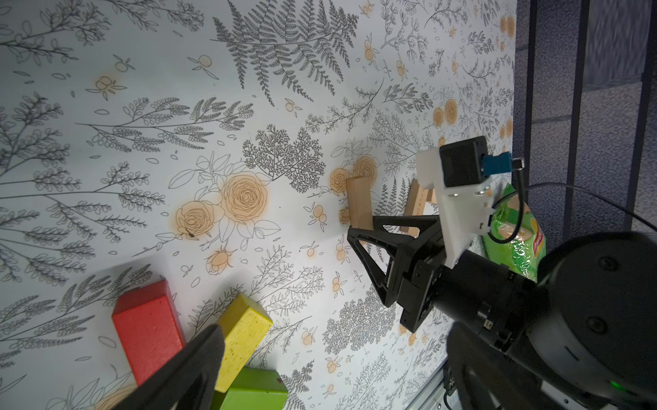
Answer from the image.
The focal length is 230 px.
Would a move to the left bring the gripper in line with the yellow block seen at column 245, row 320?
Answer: Yes
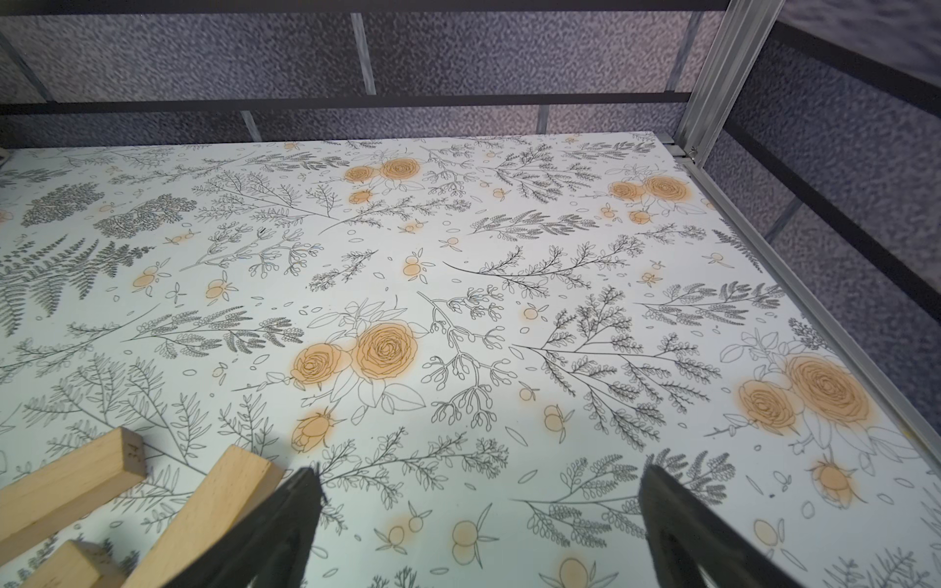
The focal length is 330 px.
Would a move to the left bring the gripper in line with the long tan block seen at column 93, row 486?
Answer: Yes
